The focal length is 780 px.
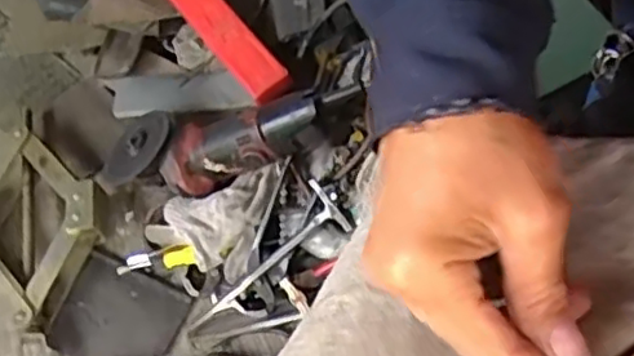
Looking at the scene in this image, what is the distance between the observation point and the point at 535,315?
0.978ft

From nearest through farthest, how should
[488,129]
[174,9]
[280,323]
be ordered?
[488,129] → [280,323] → [174,9]

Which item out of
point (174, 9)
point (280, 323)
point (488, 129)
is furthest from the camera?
point (174, 9)

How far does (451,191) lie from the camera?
286 mm

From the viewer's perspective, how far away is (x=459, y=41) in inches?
11.85

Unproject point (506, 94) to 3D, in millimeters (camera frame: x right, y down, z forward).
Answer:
(72, -31, 297)

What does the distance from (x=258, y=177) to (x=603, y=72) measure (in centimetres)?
37.7

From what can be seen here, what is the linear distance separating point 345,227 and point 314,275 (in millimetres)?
57

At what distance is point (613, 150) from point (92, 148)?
2.160 feet

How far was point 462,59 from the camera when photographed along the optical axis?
0.30 metres

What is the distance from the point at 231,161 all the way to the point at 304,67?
5.08 inches

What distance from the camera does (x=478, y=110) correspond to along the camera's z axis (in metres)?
0.29

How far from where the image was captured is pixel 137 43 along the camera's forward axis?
0.89m

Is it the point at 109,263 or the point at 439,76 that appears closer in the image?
the point at 439,76

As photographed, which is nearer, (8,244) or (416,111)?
(416,111)

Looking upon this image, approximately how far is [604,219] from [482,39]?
4.32 inches

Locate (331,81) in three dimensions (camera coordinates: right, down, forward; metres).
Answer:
(0.015, -0.103, 0.836)

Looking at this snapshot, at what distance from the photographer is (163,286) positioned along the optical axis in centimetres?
80.9

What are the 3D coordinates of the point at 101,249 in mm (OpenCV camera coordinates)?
(-234, 78, 846)

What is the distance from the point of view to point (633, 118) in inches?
17.25

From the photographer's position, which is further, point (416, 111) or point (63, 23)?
point (63, 23)

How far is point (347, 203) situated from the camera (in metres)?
0.78
